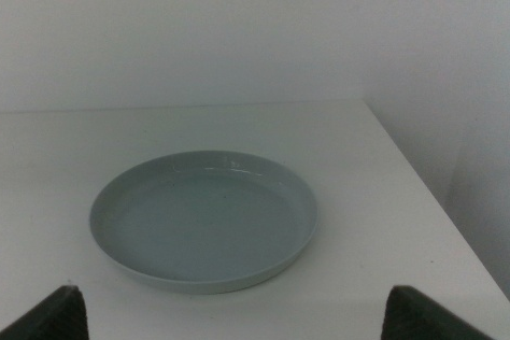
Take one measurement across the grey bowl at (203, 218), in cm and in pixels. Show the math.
Physical span ≈ 17.9 cm
Edges: (89, 222), (315, 222)
Apparent span = 315 − 89 = 226 px
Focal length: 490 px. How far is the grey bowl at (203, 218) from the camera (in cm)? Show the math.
Distance = focal length × physical span ÷ apparent span = 490 × 17.9 ÷ 226 = 38.8 cm
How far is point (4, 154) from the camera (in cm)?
52.2
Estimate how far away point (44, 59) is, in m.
0.59
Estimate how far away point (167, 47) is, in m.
0.58
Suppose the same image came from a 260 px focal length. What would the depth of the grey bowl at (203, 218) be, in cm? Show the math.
Distance = focal length × physical span ÷ apparent span = 260 × 17.9 ÷ 226 = 20.6 cm
